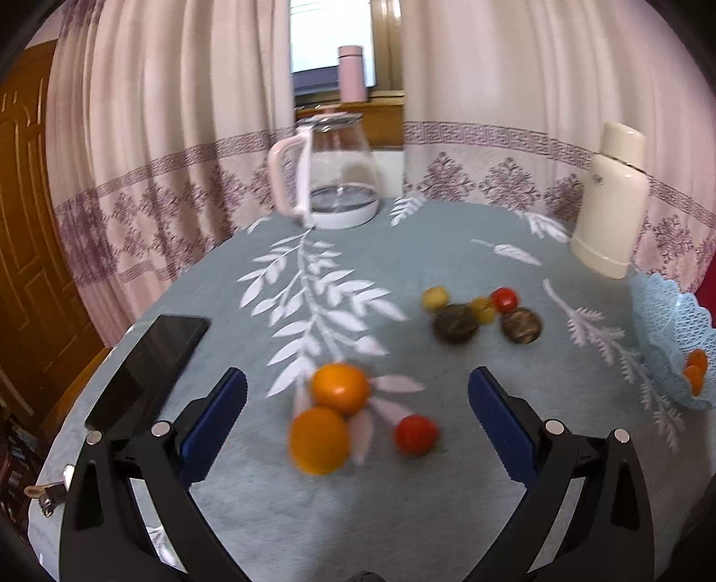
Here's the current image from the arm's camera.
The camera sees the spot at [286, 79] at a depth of 49.7 cm.
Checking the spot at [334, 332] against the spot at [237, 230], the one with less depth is the spot at [334, 332].
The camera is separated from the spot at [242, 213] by 67.3 cm.
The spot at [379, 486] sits 13.7 cm from the camera.
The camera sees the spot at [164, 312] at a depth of 27.6 cm.
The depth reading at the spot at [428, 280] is 31.0 cm.
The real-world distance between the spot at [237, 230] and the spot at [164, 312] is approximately 48.2 cm.
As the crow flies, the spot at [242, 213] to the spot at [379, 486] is 70.5 cm.
